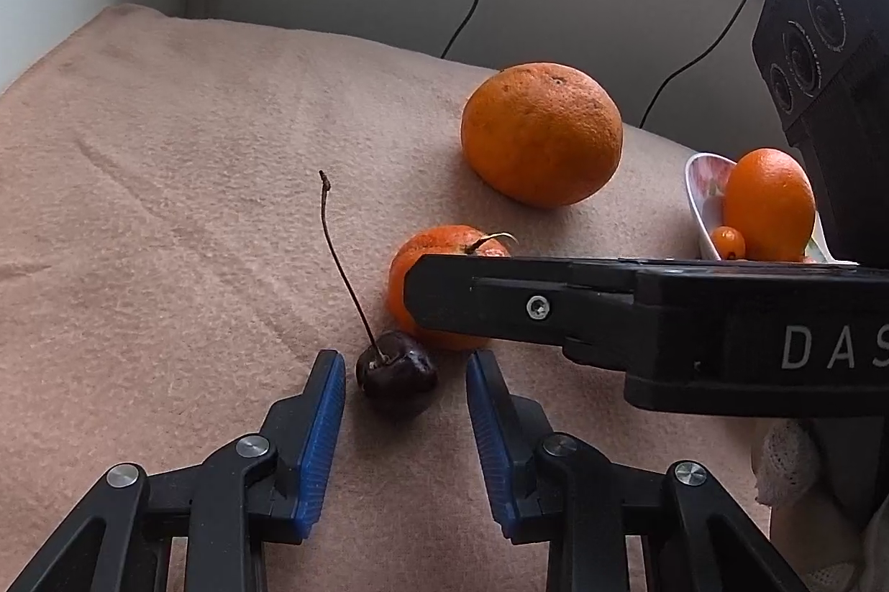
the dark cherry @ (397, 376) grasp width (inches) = 1
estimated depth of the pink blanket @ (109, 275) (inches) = 5
